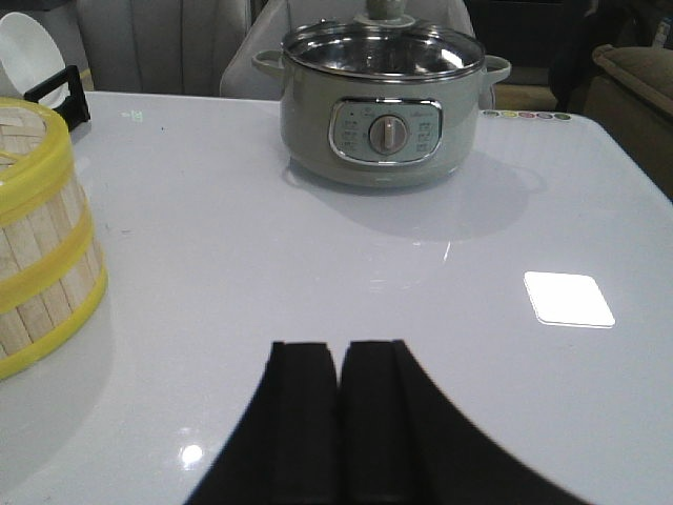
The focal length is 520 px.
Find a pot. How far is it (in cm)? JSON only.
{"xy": [380, 107], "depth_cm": 53.0}
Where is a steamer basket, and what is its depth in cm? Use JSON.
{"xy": [53, 267], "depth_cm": 38.3}
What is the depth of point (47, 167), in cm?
36.3
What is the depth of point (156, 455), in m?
0.332
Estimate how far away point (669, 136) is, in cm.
123.8
